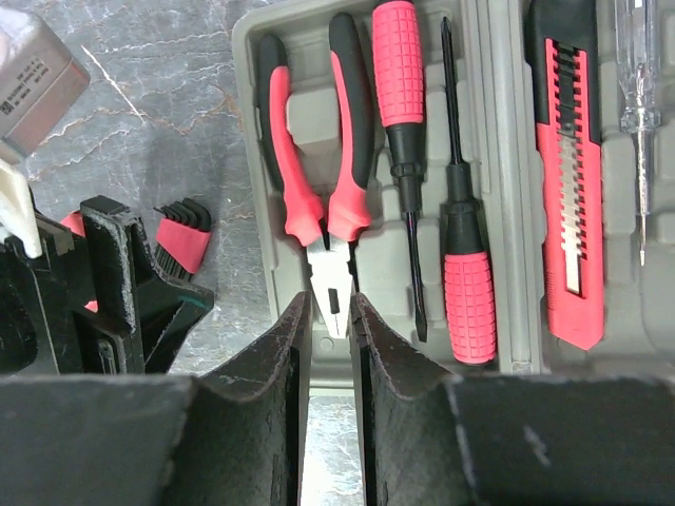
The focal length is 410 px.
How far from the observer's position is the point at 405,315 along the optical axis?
8.26 inches

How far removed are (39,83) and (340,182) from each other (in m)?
0.123

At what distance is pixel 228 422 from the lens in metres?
0.043

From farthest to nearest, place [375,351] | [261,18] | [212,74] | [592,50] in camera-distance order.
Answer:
[212,74], [261,18], [592,50], [375,351]

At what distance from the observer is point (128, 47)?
25.6 centimetres

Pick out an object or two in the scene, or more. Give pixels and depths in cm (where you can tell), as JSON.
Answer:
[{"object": "cutter", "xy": [569, 179], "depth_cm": 18.0}, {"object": "clear tester", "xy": [636, 105]}]

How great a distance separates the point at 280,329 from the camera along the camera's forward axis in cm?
10.7

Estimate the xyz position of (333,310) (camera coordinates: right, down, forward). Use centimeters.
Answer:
(-0.1, 3.0, 22.0)

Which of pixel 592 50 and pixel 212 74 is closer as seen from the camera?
pixel 592 50

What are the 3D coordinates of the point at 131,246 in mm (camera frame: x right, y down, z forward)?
(-76, -3, 152)

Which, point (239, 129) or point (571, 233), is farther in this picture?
point (239, 129)

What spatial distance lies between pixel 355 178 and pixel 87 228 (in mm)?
117

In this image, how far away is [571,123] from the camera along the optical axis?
0.575 ft

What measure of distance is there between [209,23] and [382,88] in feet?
0.395

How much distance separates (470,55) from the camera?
0.177m

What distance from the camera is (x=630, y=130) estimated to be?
174 millimetres

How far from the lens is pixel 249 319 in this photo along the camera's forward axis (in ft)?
0.855

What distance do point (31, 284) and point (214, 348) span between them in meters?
0.144
